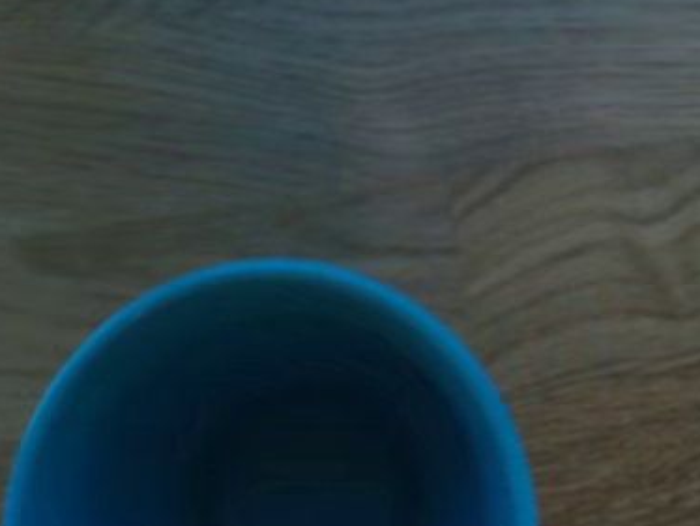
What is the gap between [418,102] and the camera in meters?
0.287

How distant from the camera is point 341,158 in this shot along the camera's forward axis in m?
0.286

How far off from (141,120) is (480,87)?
87mm

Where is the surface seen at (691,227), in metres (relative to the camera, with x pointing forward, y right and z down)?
(0.281, 0.083, -0.009)

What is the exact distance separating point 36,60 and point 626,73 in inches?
5.96

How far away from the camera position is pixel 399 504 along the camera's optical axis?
0.261 meters

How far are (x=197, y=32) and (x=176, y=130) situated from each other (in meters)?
0.026

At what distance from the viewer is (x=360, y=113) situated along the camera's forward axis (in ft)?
0.943

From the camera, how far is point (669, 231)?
28.1 centimetres

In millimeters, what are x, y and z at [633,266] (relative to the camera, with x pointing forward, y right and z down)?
(280, 69, 1)

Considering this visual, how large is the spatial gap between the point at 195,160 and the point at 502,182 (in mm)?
78

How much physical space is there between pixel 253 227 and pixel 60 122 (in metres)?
0.058

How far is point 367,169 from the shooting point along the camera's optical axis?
285 millimetres

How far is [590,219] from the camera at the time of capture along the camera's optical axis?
0.282m

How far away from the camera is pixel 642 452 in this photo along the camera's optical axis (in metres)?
0.274

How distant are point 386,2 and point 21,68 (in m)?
0.097

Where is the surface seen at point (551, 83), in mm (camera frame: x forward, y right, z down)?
(287, 50, -45)

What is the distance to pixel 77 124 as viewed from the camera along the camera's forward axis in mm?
289
